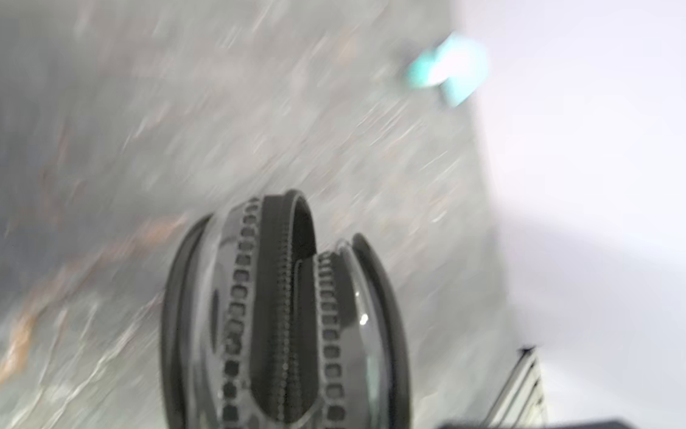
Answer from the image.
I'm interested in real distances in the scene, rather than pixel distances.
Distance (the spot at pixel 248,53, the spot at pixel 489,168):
459 mm
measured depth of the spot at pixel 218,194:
240 mm
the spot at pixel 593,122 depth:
589 mm
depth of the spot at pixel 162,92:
219 mm
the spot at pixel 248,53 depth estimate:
278 mm
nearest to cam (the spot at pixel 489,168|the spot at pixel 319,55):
the spot at pixel 319,55
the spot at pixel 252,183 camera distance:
263 mm
